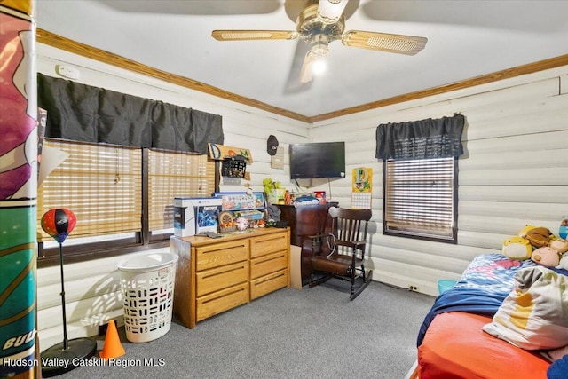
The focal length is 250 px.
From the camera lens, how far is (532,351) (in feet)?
3.49

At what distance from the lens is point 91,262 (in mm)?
2240

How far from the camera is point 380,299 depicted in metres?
2.92

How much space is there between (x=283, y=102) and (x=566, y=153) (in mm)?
3053

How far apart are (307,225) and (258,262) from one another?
886mm

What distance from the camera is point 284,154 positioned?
401 cm

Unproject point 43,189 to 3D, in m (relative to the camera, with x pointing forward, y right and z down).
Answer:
(1.96, -1.91, 0.00)

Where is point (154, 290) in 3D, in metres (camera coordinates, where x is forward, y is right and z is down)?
(2.11, -1.10, 0.86)

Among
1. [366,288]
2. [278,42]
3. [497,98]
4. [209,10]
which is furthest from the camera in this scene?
[366,288]

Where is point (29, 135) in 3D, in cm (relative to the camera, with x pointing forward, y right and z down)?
(44, -45, -10)

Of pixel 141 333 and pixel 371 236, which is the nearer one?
pixel 141 333

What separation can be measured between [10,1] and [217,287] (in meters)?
2.45

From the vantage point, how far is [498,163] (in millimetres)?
2621

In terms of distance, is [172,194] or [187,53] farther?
[172,194]

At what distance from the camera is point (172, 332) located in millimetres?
2240

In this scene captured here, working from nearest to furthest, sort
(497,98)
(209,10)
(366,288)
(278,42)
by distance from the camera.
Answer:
(209,10) → (278,42) → (497,98) → (366,288)

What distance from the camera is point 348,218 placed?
10.7 ft

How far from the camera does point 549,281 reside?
111cm

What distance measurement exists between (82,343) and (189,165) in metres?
1.85

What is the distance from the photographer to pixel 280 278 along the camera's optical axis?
315cm

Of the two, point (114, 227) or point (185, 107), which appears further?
point (185, 107)

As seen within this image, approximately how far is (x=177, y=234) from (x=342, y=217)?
2.04 meters

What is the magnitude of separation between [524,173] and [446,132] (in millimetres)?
819
